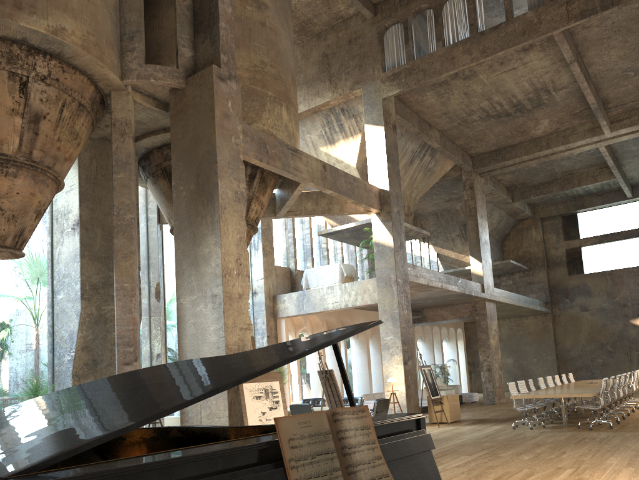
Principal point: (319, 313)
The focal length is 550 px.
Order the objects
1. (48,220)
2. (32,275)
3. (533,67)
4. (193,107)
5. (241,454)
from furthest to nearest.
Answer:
(32,275) → (48,220) → (533,67) → (193,107) → (241,454)

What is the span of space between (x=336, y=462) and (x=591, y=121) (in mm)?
20562

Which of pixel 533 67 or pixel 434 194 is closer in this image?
pixel 533 67

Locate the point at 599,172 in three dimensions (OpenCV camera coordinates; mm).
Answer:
(11887, -5985, 23240)

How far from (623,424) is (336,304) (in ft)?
25.5

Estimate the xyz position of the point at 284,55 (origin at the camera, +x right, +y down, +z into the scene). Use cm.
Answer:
(-78, -568, 1208)

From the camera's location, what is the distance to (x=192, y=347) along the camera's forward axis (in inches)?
342

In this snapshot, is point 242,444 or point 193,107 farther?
point 193,107

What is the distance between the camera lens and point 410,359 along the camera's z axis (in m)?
14.5

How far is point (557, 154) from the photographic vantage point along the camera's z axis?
64.9 ft

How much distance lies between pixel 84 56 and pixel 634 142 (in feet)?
65.4

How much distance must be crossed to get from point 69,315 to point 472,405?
1484 centimetres

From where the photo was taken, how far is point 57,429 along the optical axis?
52.2 inches

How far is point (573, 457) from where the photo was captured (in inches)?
322

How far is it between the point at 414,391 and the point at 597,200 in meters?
18.1

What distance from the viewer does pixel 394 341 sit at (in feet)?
46.8

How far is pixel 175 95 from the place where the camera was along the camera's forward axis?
9284 mm

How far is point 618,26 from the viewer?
1327cm

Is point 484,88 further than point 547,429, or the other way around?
point 484,88

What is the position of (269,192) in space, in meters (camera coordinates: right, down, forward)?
(-1.15, -2.77, 12.54)

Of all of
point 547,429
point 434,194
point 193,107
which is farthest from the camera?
point 434,194

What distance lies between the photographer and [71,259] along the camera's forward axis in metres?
10.5

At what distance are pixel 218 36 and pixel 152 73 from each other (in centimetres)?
123
